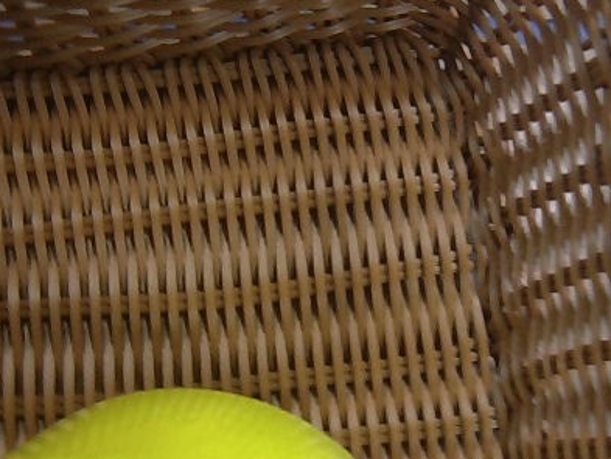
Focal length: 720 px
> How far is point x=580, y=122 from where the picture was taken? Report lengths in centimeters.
18.1 centimeters.
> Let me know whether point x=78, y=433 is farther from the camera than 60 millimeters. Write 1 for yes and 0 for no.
1
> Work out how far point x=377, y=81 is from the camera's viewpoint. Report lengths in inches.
8.7 inches.
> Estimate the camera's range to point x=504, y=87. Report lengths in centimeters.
20.6 centimeters.
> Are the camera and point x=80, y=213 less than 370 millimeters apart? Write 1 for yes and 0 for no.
1
